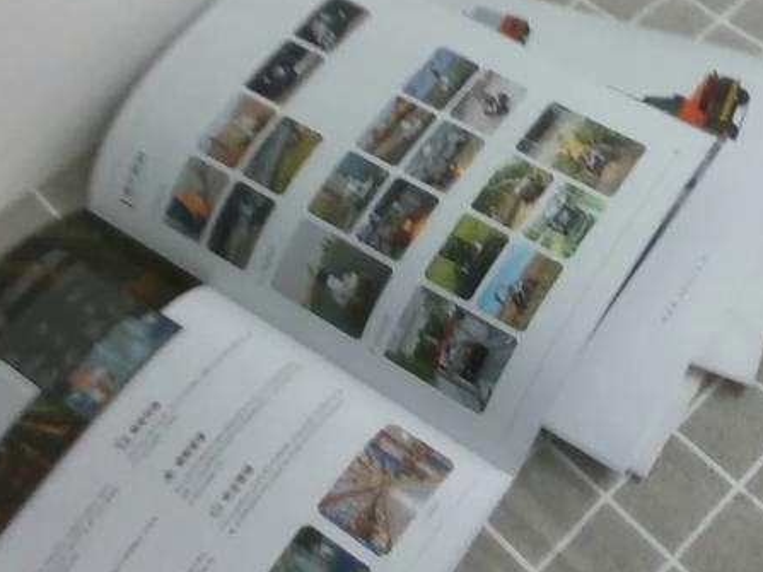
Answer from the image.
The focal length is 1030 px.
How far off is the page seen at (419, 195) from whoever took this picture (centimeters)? 54.8 centimeters from the camera.
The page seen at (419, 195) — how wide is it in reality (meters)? It measures about 0.212 meters.
